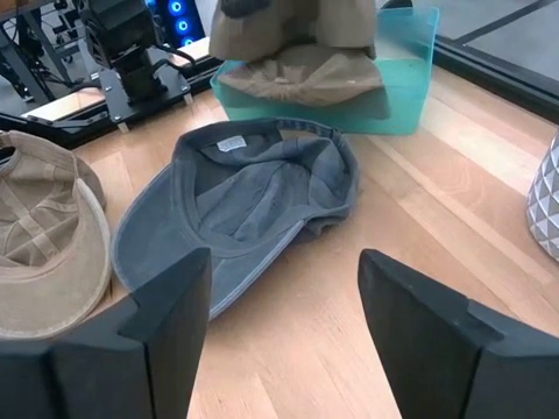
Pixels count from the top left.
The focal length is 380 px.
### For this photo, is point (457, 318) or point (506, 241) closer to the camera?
Point (457, 318)

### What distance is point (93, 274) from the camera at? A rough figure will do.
Around 37cm

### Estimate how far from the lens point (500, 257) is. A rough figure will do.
Around 32cm

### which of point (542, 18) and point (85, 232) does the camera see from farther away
Point (542, 18)

